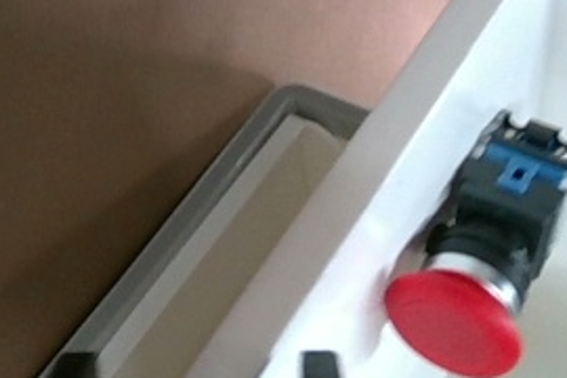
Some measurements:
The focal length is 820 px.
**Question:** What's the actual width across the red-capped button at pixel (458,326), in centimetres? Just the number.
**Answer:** 4.0

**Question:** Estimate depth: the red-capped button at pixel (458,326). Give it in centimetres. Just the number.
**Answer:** 22.5

